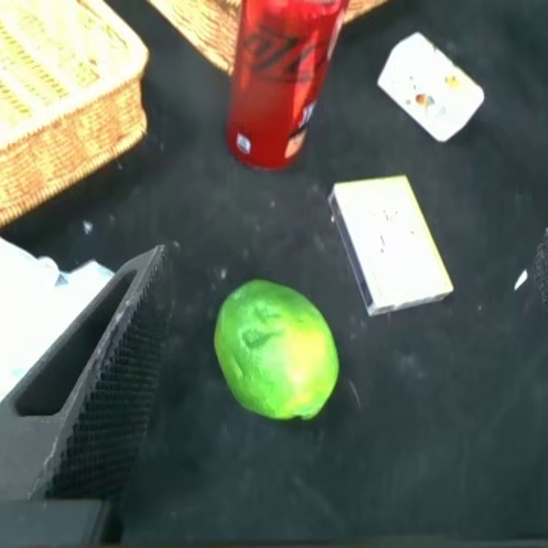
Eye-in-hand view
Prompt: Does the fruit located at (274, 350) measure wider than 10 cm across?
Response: No.

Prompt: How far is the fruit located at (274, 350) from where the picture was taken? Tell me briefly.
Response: In this image, the depth of the fruit located at (274, 350) is roughly 0.253 m.

